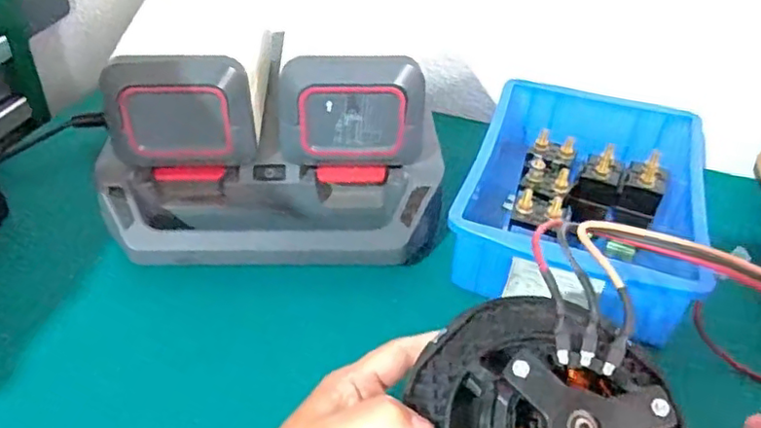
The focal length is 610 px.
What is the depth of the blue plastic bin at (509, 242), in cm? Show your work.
Endpoints: (448, 215), (708, 217)
Real size ≈ 22.3 cm
Size in pixels = √((708 − 448)² + (217 − 215)²) = 260 px
Depth = focal length × real size / size in pixels = 610 × 22.3 / 260 = 52.3 cm
